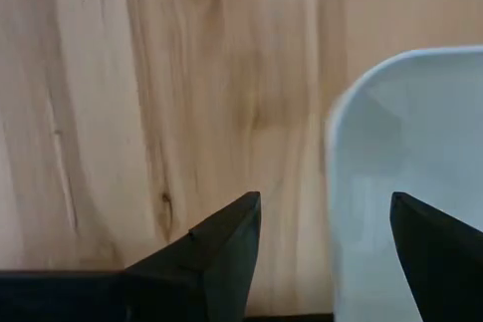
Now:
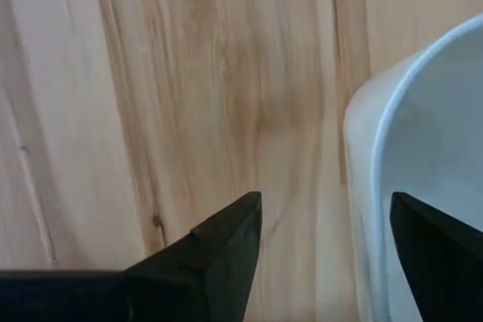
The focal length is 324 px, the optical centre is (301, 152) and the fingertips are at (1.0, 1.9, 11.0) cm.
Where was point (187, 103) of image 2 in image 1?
[197, 101]
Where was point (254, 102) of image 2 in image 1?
[252, 104]
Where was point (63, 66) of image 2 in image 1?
[95, 64]
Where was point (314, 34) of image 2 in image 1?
[302, 48]
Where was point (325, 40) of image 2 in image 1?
[310, 52]
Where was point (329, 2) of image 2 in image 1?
[314, 23]
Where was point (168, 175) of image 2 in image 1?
[178, 160]
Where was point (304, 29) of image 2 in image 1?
[295, 44]
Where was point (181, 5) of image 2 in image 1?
[196, 21]
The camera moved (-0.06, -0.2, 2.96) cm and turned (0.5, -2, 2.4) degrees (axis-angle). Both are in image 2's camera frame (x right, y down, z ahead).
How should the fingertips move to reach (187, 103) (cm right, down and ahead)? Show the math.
Same point in image 1: (197, 101)
Lens distortion: small
Corrected for the turn = (197, 101) rotated by (-0.5, 2, -2.4) degrees = (208, 109)
Shift in x = 208 − 187 = 21 px
Pixels from centre = 208 − 301 = -93 px
Depth = (focal length × move right − pixels from centre × move ahead) ÷ shift = (324 × (-0.06) − (-93) × 2.96) ÷ 21 = (-19.44 − (-275.28)) ÷ 21 = 255.84 ÷ 21 = 12.2 cm
Right of the camera = (x − centre x) × depth ÷ focal length = (187 − 301) × 12.2 ÷ 324 = -4.3 cm
Down from the camera = (y − centre y) × depth ÷ focal length = (103 − 152) × 12.2 ÷ 324 = -1.8 cm
From the fingertips = (right, down, depth) − fingertips = (-4.3, -1.8, 12.2) − (1.0, 1.9, 11.0) = (-5.3, -3.7, 1.2) cm
Between the fingers? no
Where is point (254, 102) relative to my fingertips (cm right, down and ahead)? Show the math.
Same point in image 1: (252, 104)
Lens distortion: small
Corrected for the turn = (252, 104) rotated by (-0.5, 2, -2.4) degrees = (262, 109)
Shift in x = 262 − 254 = 8 px, too small to triangulate
Depth by eye ≈ 12.8 cm
Right of the camera = (x − centre x) × depth ÷ focal length = (254 − 301) × 12.8 ÷ 324 = -1.9 cm
Down from the camera = (y − centre y) × depth ÷ focal length = (102 − 152) × 12.8 ÷ 324 = -2.0 cm
From the fingertips = (right, down, depth) − fingertips = (-1.9, -2.0, 12.8) − (1.0, 1.9, 11.0) = (-2.9, -3.9, 1.8) cm
Between the fingers? no
